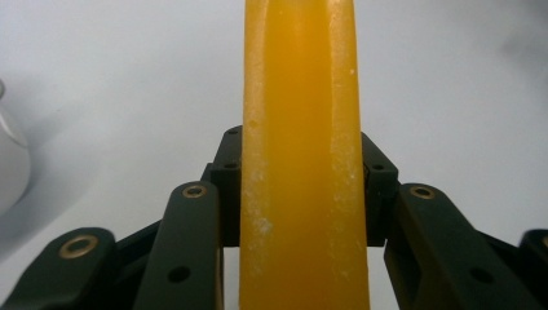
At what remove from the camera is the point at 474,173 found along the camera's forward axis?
229 millimetres

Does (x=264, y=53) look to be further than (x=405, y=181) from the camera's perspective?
No

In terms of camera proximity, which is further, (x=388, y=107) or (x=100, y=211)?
(x=388, y=107)

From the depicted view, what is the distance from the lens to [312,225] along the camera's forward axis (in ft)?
0.23

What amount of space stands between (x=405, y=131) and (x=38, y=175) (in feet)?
0.93

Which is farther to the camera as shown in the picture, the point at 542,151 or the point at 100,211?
the point at 542,151

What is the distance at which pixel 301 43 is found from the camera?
0.08 m

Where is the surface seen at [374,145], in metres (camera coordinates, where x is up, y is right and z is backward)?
(0.003, 0.034, -0.096)

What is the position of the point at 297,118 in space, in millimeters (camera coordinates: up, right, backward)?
(10, 6, -76)

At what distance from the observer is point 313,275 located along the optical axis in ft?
0.23

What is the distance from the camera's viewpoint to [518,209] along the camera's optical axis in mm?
222

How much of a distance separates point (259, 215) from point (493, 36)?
344 mm

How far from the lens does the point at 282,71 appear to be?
0.08 m

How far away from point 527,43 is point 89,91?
42.2cm

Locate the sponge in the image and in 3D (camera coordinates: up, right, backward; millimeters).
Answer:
(300, 155), at (0, 7, -74)

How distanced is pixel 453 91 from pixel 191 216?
27.4cm

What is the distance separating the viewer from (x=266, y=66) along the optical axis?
0.08 meters

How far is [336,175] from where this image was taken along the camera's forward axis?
0.242 feet
